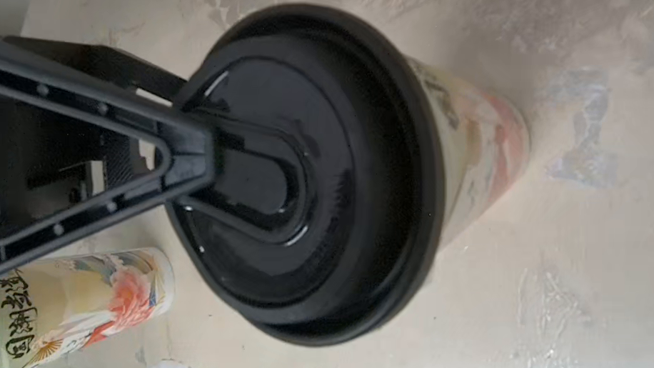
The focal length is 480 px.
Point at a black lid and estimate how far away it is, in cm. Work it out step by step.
Position in the image: (288, 243)
Opposite edges: (218, 169), (442, 182)
Size in the image = √((442 − 218)² + (182 − 169)²) = 224 px
Actual size ≈ 6.0 cm
Distance = focal length × actual size / size in the image = 480 × 6.0 / 224 = 12.9 cm
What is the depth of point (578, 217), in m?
0.244
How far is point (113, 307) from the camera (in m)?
0.389
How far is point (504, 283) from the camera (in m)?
0.267
